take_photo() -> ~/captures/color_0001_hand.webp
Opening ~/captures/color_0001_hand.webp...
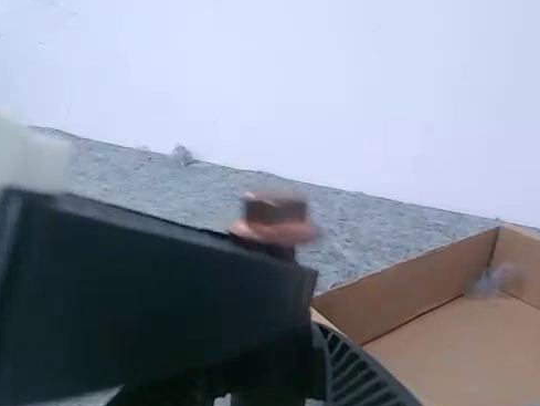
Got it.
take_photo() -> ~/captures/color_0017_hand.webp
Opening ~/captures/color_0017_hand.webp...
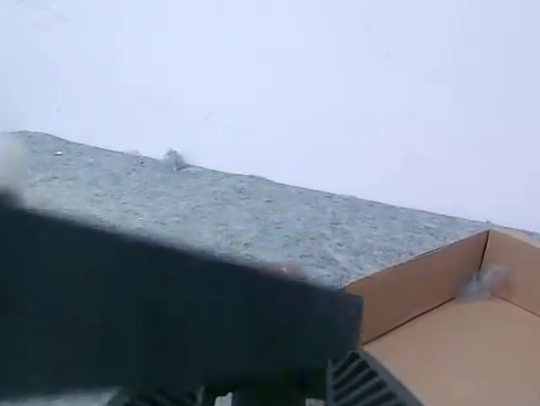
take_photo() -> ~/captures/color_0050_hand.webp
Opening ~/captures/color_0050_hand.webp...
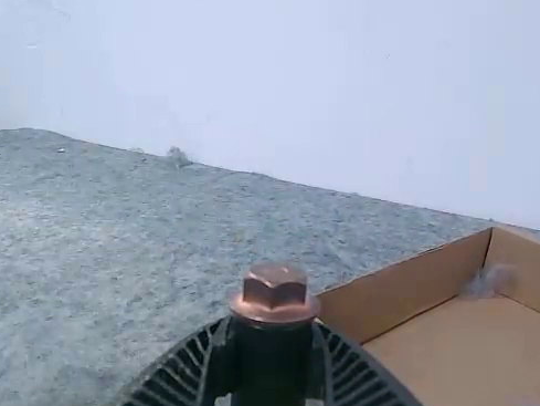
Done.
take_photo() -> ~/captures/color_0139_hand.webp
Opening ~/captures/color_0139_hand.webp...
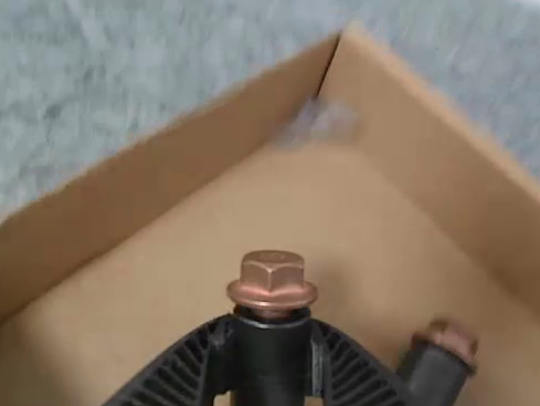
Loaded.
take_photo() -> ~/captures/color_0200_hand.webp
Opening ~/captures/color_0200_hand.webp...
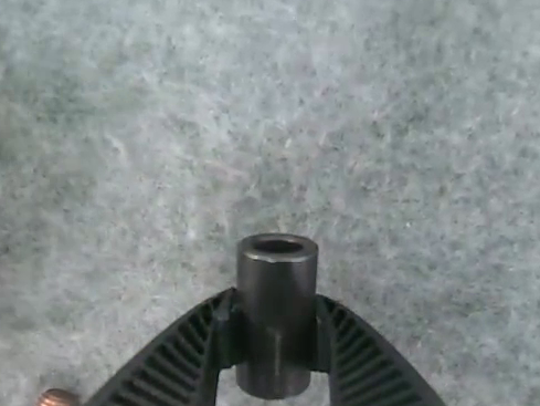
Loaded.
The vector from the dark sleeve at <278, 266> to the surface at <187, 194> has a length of 4.6 cm.
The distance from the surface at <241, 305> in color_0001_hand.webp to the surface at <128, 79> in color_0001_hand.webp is 59.0 cm.
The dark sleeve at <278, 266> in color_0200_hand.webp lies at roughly 11.3 cm from the camera.
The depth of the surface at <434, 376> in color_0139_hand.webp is 14.8 cm.
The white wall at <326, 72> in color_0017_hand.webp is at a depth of 48.4 cm.
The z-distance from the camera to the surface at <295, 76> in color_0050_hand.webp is 50.3 cm.
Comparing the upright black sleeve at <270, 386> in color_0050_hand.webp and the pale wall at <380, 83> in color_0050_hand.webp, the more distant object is the pale wall.
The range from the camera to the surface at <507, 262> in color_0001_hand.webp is 31.6 cm.
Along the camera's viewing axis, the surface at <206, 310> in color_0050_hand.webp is 30.4 cm out.
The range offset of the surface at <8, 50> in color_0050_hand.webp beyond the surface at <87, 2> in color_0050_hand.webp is 10.2 cm.
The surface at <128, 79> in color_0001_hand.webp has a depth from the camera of 63.0 cm.
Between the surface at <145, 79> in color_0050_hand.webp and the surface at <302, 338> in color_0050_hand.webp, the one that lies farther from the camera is the surface at <145, 79> in color_0050_hand.webp.
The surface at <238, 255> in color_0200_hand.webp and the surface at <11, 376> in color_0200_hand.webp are 8.3 cm apart.
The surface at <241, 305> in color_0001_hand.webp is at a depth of 8.9 cm.
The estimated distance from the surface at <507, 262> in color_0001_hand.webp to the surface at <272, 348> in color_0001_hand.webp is 25.7 cm.
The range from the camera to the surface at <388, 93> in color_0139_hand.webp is 19.2 cm.
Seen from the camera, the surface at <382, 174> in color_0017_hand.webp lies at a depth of 48.2 cm.
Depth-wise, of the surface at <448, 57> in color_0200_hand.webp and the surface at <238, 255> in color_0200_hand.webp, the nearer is the surface at <238, 255> in color_0200_hand.webp.
